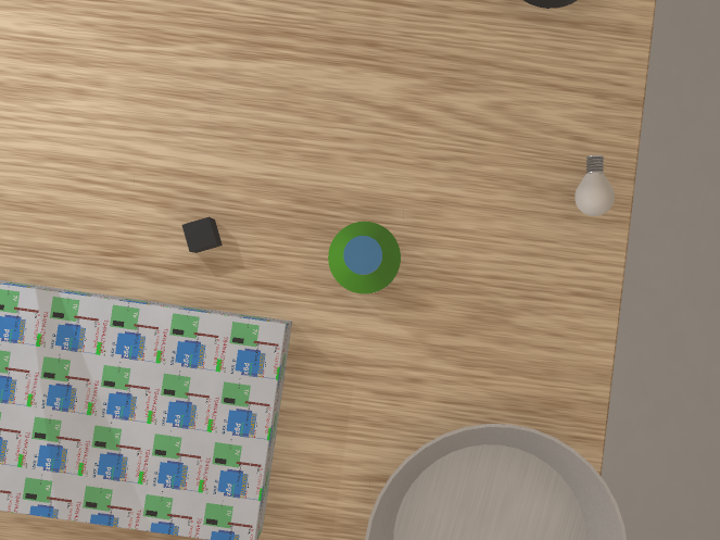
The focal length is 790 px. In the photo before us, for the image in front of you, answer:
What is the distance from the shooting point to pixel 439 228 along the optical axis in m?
0.767

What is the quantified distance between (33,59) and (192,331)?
31.7cm

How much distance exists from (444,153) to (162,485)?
406 mm

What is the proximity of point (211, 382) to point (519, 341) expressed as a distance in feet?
0.965

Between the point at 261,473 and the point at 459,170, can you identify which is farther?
the point at 459,170

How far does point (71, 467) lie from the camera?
722mm

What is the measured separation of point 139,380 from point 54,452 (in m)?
0.100

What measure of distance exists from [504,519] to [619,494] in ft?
2.857

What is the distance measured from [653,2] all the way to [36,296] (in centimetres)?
64.9

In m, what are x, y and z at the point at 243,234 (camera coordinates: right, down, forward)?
(-0.113, -0.035, 0.773)

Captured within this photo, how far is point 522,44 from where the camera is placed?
769mm

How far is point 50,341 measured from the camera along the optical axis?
726 mm

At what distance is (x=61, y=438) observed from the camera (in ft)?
2.373

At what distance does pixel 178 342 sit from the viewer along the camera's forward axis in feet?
2.370

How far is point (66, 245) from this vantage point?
77.7 cm

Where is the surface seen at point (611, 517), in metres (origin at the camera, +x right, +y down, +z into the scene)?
(0.231, 0.227, 0.718)

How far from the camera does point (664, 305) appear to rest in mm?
1526

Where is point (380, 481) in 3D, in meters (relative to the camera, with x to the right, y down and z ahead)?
(0.020, 0.204, 0.762)

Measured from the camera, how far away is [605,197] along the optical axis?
0.727 m
